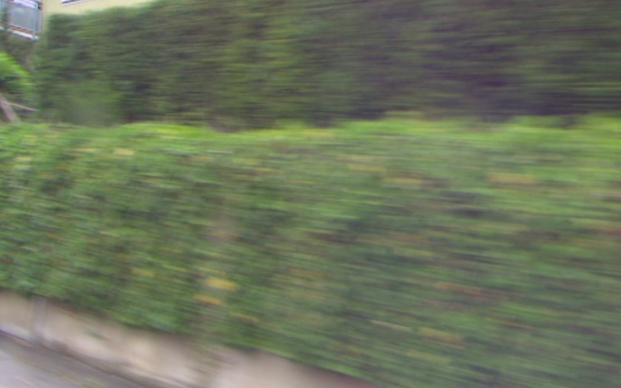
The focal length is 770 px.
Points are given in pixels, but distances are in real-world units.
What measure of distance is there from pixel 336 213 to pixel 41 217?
3.59 m

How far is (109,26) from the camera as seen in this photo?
27.9ft

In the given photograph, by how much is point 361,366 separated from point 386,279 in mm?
519

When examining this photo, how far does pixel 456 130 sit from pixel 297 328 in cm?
155

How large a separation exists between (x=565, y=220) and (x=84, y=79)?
633cm

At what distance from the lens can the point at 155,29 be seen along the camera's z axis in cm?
794

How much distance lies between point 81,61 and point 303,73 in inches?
129

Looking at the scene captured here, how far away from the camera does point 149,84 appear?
813cm

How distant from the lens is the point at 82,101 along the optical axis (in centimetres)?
877

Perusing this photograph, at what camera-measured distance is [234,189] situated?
5499 mm

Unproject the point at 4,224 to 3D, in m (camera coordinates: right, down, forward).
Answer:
(-2.77, 0.30, 7.87)

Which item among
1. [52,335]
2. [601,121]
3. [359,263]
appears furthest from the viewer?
[52,335]

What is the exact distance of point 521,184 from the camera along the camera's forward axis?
3.95 metres

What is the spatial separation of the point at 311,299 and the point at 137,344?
6.90 feet

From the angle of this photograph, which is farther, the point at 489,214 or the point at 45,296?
the point at 45,296

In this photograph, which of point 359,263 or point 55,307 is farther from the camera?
point 55,307

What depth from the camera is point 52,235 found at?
23.9 feet

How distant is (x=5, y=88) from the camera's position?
10.5m

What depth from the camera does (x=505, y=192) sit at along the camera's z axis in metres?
3.97

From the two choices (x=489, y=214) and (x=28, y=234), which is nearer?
(x=489, y=214)

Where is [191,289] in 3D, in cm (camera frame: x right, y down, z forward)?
(-84, 68, 585)

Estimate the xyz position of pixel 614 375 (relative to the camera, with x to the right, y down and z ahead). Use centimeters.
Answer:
(147, 84, 353)

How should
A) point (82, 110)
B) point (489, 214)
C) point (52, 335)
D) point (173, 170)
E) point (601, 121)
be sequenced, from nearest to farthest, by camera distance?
point (601, 121) < point (489, 214) < point (173, 170) < point (52, 335) < point (82, 110)
